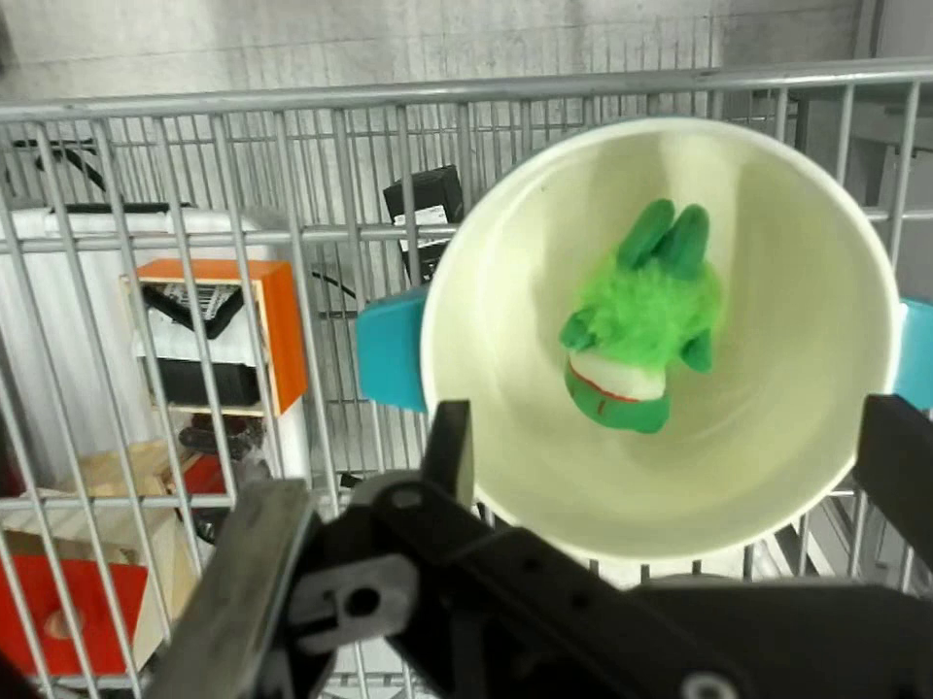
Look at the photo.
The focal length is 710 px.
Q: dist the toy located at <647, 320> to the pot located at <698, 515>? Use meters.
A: 0.062
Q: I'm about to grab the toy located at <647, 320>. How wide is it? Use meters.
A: 0.044
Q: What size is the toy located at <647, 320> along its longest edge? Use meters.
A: 0.064
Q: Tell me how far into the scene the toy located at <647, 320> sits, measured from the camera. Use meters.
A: 0.214
